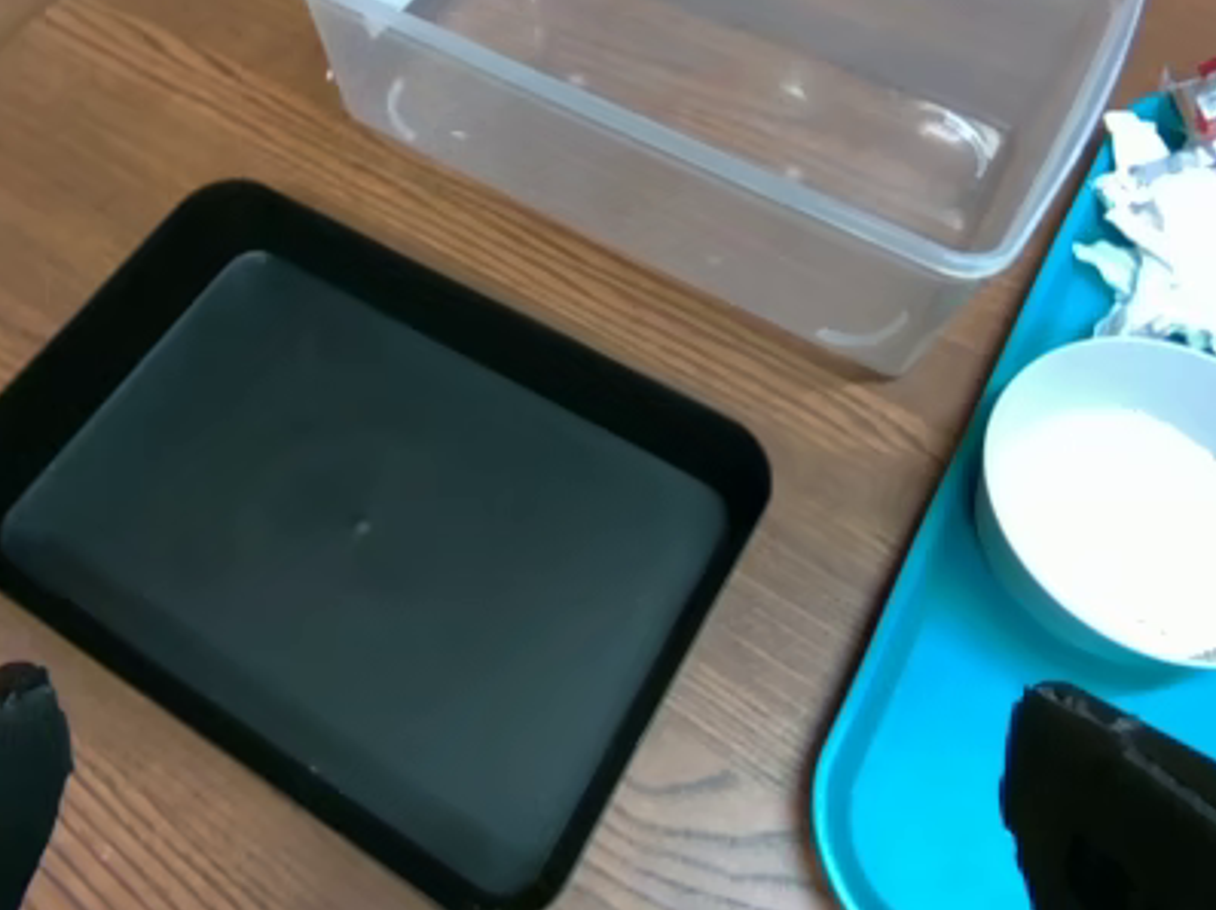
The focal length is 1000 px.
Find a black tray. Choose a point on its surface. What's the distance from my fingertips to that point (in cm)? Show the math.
Where the fingertips would meet: at (529, 720), depth ≈ 9.5 cm
Black tray: at (374, 520), depth ≈ 39.0 cm
Ahead = object depth - fingertip depth = 39.0 - 9.5 = 29.5 cm
Right of the fingertips ≈ -6.4 cm
Down from the fingertips ≈ 2.6 cm
Total distance = sqrt(ahead^2 + right^2 + down^2) = sqrt(29.5^2 + (-6.4)^2 + 2.6^2) = 30.3 cm
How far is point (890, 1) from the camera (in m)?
0.458
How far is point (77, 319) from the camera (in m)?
0.393
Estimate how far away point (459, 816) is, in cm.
33.8
